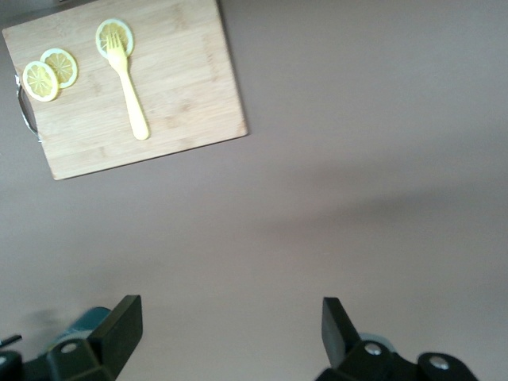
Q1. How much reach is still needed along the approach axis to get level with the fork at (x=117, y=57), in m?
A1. 0.329

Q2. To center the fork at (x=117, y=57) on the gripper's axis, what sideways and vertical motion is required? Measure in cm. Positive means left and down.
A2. [19.7, -22.7]

